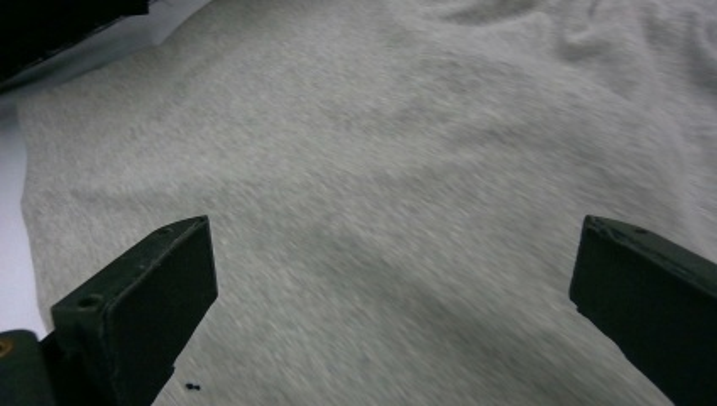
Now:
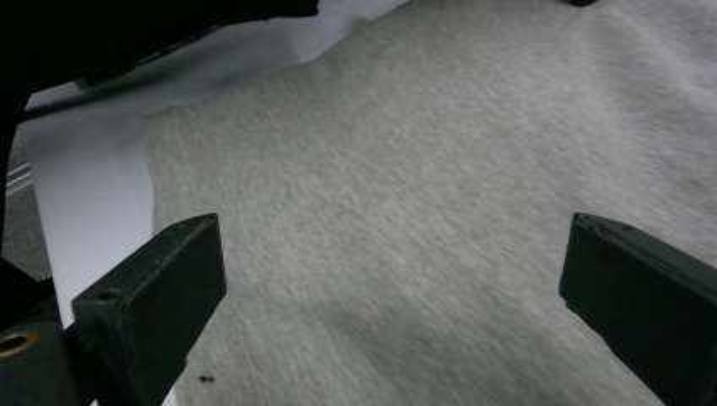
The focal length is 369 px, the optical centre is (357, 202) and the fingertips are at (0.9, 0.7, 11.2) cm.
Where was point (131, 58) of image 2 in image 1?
[15, 62]
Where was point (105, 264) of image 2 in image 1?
out of view
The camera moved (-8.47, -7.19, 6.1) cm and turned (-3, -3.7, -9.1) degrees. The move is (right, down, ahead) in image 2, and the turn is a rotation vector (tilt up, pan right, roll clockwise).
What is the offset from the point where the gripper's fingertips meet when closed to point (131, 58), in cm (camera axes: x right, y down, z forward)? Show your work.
Same point in image 1: (15, 62)
Lens distortion: small
Without the rotation = (15, 62) rotated by (3, 3.7, 9.1) degrees = (76, -2)
Parallax in y = -2 − 58 = -60 px
Pixels from centre = -2 − 202 = -204 px
Depth = (focal length × move down − pixels from centre × move ahead) ÷ parallax = (369 × (-7.19) − (-204) × 6.1) ÷ (-60) = (-2653.11 − (-1244.4)) ÷ (-60) = -1408.71 ÷ (-60) = 23.5 cm
Right of the camera ≈ -14.6 cm
Down from the camera ≈ -9.3 cm
Offset = (right, down, depth) − fingertips = (-14.6, -9.3, 23.5) − (0.9, 0.7, 11.2) = (-15.5, -10.0, 12.3) cm
Is that point where the fingertips would close? no
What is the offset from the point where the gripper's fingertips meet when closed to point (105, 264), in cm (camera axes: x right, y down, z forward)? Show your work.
Same point in image 1: out of view, so can't triangulate
Estimated depth ≈ 16.1 cm
Right of the camera = (x − centre x) × depth ÷ focal length = (105 − 357) × 16.1 ÷ 369 = -11.0 cm
Down from the camera = (y − centre y) × depth ÷ focal length = (264 − 202) × 16.1 ÷ 369 = 2.7 cm
Offset = (right, down, depth) − fingertips = (-11.0, 2.7, 16.1) − (0.9, 0.7, 11.2) = (-11.9, 2.0, 4.9) cm
Is that point where the fingertips would close? no
